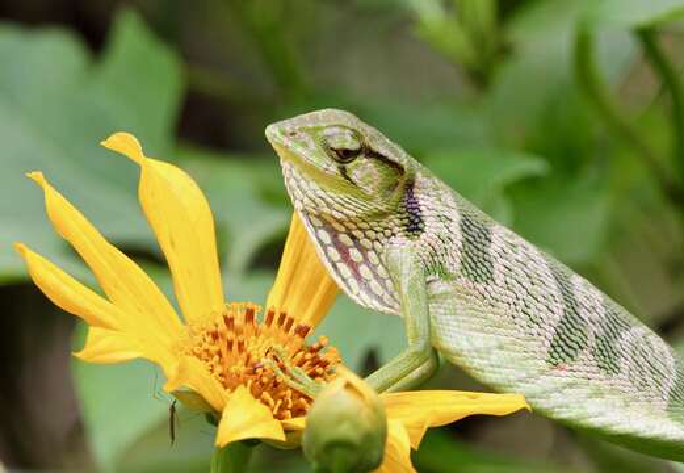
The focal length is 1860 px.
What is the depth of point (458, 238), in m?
0.352
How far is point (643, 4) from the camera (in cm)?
43.6
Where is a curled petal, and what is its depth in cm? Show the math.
Location: (179, 229)
Edge pixels: (126, 133), (214, 310)
Apparent size = √((214 − 126)² + (310 − 133)²) = 198 px
True size ≈ 3.8 cm
Distance from the camera = focal length × true size ÷ apparent size = 1860 × 3.8 ÷ 198 = 35.7 cm
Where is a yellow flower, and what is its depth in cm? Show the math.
Location: (210, 322)
Edge pixels: (29, 175), (310, 398)
Apparent size = √((310 − 29)² + (398 − 175)²) = 359 px
True size ≈ 6.6 cm
Distance from the camera = focal length × true size ÷ apparent size = 1860 × 6.6 ÷ 359 = 34.2 cm
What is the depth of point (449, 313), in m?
0.344
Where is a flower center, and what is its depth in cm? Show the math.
Location: (263, 355)
Edge pixels: (191, 327), (328, 380)
Apparent size = √((328 − 191)² + (380 − 327)²) = 147 px
True size ≈ 2.7 cm
Distance from the camera = focal length × true size ÷ apparent size = 1860 × 2.7 ÷ 147 = 34.2 cm
